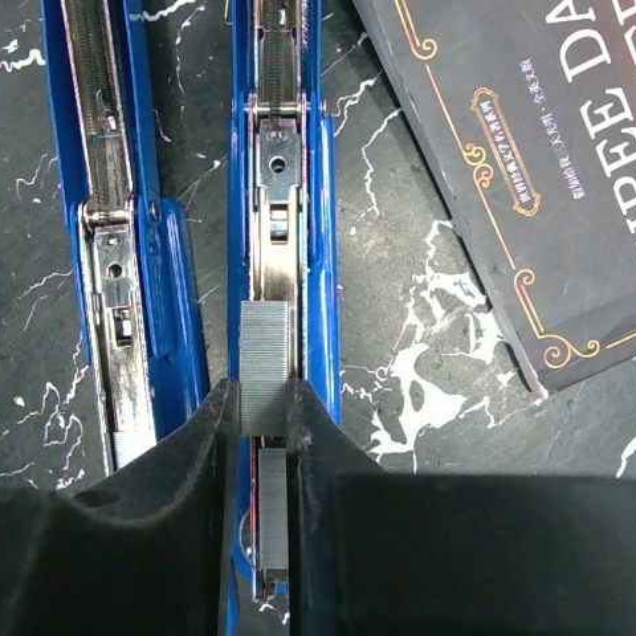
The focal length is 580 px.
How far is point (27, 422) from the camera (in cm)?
19.0
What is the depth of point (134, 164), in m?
0.16
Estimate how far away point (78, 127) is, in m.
0.16
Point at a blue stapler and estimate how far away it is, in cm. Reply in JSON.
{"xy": [126, 225], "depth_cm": 15.7}
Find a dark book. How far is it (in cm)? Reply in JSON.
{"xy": [634, 125], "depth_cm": 16.5}
